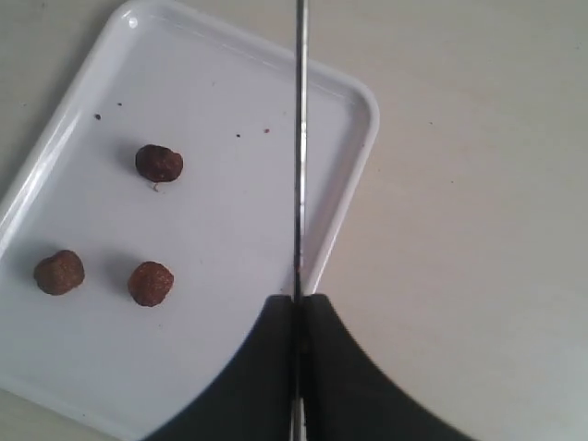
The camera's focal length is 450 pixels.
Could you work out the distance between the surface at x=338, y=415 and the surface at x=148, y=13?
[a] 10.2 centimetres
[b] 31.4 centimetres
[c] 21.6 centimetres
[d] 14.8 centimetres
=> [b] 31.4 centimetres
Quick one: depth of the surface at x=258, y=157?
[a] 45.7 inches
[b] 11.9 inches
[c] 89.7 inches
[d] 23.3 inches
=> [b] 11.9 inches
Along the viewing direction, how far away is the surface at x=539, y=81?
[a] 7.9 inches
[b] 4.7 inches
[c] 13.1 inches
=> [c] 13.1 inches
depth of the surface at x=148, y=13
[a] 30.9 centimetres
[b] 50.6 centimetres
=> [a] 30.9 centimetres
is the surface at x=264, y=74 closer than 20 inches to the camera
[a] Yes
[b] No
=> [a] Yes
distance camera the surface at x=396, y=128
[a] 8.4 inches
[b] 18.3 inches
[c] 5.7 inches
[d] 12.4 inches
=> [d] 12.4 inches
